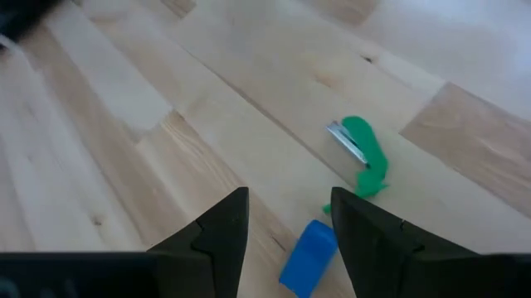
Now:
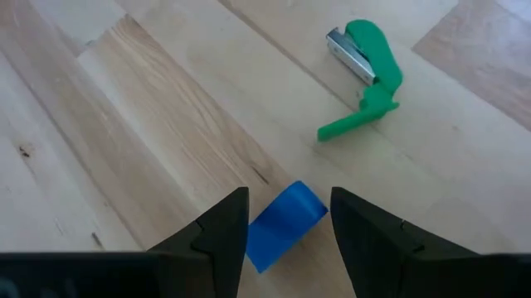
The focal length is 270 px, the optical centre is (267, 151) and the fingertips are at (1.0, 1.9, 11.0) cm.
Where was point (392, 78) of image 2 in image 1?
[380, 165]
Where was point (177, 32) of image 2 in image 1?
[211, 123]
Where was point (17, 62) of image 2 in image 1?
[94, 150]
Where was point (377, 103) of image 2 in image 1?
[369, 185]
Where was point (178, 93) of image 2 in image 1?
[212, 173]
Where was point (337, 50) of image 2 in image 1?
[335, 138]
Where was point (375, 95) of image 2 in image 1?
[368, 178]
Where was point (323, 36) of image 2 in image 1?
[324, 126]
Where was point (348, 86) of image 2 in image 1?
[347, 166]
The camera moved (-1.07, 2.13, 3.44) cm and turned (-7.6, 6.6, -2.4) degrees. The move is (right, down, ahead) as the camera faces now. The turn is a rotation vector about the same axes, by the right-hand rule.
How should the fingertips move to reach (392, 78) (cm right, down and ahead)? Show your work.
Same point in image 1: (380, 165)
Lens distortion: small
With the camera's turn undone = (380, 165) rotated by (7.6, -6.6, 2.4) degrees = (345, 133)
Disparity in y = 133 - 78 = 55 px
Pixels from centre = 133 - 151 = -18 px
Depth = (focal length * move down - pixels from centre * move ahead) / disparity = (270 * 2.13 - (-18) * 3.44) / 55 = (575.1 - (-61.92)) / 55 = 637.02 / 55 = 11.6 cm
Right of the camera = (x - centre x) * depth / focal length = (392 - 267) * 11.6 / 270 = 5.4 cm
Down from the camera = (y - centre y) * depth / focal length = (78 - 151) * 11.6 / 270 = -3.1 cm
Offset = (right, down, depth) - fingertips = (5.4, -3.1, 11.6) - (1.0, 1.9, 11.0) = (4.4, -5.0, 0.6) cm
Between the fingers? no
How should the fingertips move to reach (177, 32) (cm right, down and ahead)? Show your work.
Same point in image 1: (211, 123)
Lens distortion: small
With the camera's turn undone = (211, 123) rotated by (7.6, -6.6, 2.4) degrees = (178, 81)
Disparity in y = 81 - 32 = 49 px
Pixels from centre = 81 - 151 = -70 px
Depth = (focal length * move down - pixels from centre * move ahead) / disparity = (270 * 2.13 - (-70) * 3.44) / 49 = (575.1 - (-240.8)) / 49 = 815.9 / 49 = 16.7 cm
Right of the camera = (x - centre x) * depth / focal length = (177 - 267) * 16.7 / 270 = -5.6 cm
Down from the camera = (y - centre y) * depth / focal length = (32 - 151) * 16.7 / 270 = -7.4 cm
Offset = (right, down, depth) - fingertips = (-5.6, -7.4, 16.7) - (1.0, 1.9, 11.0) = (-6.6, -9.3, 5.7) cm
Between the fingers? no
